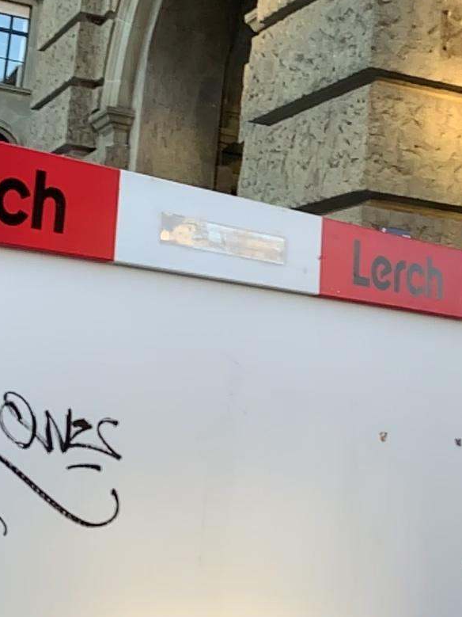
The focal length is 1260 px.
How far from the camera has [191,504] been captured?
2143 millimetres

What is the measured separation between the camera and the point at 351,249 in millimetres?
2428

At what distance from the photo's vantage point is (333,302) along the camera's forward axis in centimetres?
240

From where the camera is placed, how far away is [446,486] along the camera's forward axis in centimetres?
267

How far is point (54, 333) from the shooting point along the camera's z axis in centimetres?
193

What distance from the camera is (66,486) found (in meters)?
1.95

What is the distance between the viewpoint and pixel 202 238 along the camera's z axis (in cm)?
215

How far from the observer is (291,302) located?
2304mm
